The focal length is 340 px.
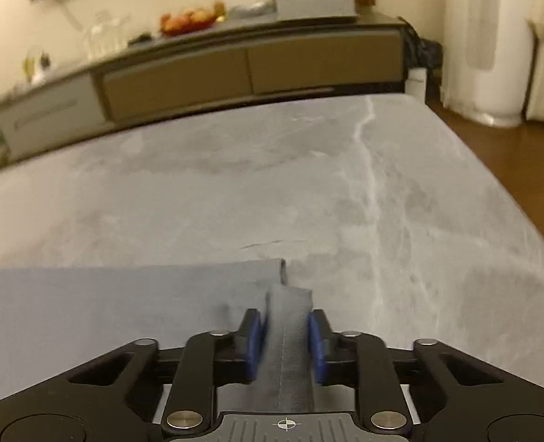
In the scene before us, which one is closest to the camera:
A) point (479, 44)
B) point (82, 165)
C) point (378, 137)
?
point (378, 137)

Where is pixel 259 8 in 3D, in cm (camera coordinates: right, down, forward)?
(-6.2, -86.5, 121.3)

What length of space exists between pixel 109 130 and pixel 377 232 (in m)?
1.325

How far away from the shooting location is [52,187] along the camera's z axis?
33.0 centimetres

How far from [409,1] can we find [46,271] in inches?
66.95

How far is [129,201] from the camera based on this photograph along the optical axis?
27.4 cm

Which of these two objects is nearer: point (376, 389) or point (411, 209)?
point (376, 389)

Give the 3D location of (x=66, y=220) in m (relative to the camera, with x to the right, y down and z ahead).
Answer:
(-0.184, -0.003, 0.272)

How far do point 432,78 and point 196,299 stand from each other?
5.277 feet

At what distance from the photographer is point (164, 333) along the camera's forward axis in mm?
150

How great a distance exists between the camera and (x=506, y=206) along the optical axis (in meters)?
0.209

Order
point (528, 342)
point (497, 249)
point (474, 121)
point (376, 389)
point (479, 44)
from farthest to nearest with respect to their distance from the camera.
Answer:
point (474, 121) > point (479, 44) > point (497, 249) > point (528, 342) > point (376, 389)

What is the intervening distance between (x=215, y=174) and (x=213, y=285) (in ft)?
0.431

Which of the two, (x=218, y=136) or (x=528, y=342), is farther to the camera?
(x=218, y=136)

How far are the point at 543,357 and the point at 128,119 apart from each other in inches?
54.07

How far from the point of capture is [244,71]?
3.714 ft

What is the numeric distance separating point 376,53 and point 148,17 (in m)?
0.981

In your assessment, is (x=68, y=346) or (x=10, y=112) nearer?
(x=68, y=346)

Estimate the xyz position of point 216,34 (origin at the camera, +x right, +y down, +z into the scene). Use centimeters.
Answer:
(-19.7, -64.9, 106.2)

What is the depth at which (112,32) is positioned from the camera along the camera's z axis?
110.9 centimetres

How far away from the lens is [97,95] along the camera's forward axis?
115.8 centimetres

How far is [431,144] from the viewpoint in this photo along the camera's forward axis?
280 millimetres

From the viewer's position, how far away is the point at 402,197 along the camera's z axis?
228mm
